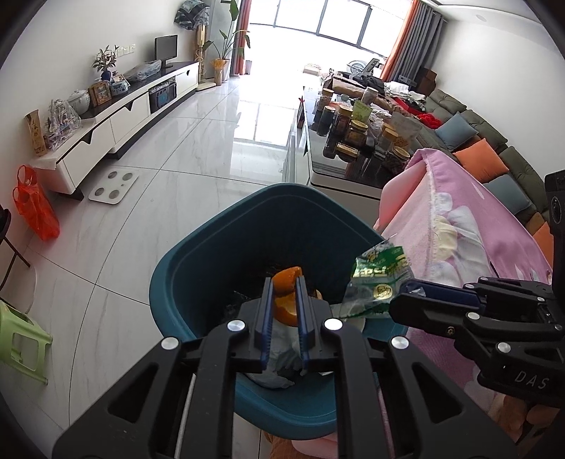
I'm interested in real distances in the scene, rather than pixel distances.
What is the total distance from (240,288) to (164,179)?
1087 millimetres

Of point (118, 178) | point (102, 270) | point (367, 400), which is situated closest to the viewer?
point (367, 400)

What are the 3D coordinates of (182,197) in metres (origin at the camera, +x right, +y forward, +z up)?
(-0.528, 1.024, 0.156)

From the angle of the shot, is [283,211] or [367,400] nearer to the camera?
[367,400]

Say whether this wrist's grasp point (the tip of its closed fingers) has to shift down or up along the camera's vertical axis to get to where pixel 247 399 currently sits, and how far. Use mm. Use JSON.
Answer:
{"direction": "down", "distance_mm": 63}

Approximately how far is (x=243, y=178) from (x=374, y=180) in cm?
74.7

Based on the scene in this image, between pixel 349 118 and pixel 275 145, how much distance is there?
0.776m

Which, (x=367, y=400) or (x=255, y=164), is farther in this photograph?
(x=255, y=164)

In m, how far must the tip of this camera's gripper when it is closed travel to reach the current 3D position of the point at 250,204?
0.099

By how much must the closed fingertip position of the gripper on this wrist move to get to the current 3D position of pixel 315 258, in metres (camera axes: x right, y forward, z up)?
(0.036, 0.115, -0.001)

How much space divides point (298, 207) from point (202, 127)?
1.644 m

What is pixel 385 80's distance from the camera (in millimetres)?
2460

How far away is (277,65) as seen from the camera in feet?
11.517

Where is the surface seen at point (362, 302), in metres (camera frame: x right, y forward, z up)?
(0.045, 0.114, -0.043)

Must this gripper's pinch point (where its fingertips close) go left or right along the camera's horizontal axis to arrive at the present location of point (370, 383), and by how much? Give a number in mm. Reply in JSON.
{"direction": "right", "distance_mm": 24}

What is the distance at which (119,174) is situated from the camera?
3.353ft

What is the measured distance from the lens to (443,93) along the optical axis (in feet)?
5.780

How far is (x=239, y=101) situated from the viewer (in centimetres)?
200.5

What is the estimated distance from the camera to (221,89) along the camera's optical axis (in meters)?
2.182

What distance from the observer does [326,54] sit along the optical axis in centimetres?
322.8

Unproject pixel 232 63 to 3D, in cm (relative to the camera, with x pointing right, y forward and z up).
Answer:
(-75.7, 239.2, 235.2)

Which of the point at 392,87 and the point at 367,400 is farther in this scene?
the point at 392,87

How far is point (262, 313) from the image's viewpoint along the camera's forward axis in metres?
0.082

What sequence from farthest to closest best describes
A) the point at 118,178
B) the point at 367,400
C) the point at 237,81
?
1. the point at 237,81
2. the point at 118,178
3. the point at 367,400

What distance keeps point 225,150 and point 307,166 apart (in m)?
0.849

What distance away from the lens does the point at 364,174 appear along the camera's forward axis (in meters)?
0.773

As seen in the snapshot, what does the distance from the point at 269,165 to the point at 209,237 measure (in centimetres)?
124.5
